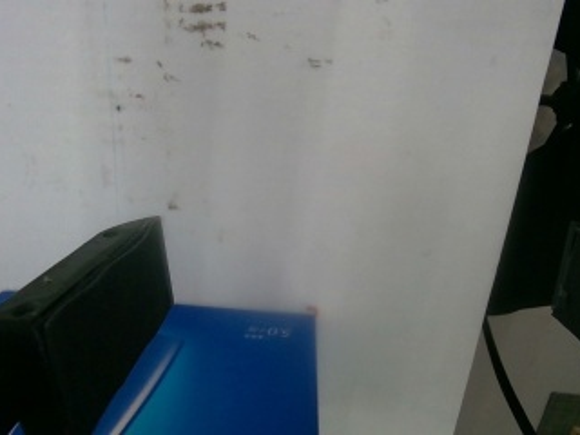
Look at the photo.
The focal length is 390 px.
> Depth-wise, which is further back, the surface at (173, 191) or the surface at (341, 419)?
the surface at (341, 419)
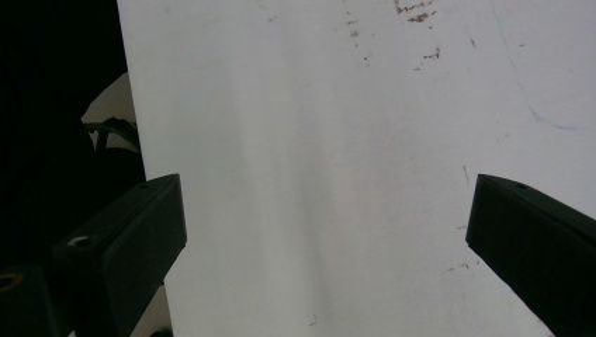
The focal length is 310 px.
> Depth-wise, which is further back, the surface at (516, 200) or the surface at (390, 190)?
the surface at (390, 190)
